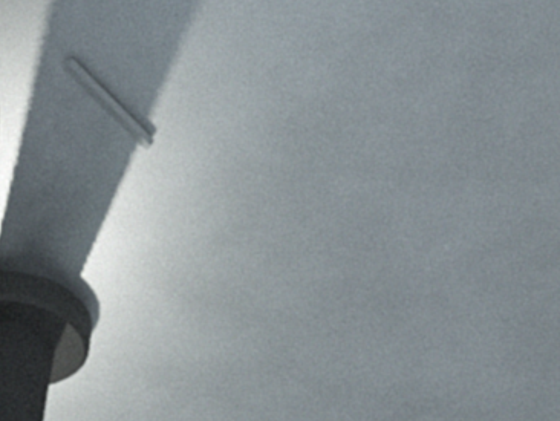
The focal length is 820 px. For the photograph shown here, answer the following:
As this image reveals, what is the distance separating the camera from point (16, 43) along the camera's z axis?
0.364m

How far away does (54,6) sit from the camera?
35.3 cm

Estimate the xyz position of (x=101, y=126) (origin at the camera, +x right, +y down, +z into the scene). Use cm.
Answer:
(-8.6, -4.1, 39.7)

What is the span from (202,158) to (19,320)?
0.488 feet

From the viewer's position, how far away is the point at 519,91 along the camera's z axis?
1.312ft

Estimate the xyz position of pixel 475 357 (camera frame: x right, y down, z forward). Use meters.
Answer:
(0.125, 0.095, 0.537)

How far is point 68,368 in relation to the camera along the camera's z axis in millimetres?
490

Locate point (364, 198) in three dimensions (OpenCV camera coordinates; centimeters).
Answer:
(4.4, -0.6, 43.9)

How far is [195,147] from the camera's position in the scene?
16.11 inches

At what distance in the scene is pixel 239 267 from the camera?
468 millimetres

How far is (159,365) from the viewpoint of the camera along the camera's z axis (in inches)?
20.68

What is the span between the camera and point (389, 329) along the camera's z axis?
0.514 metres

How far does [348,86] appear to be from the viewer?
0.391m
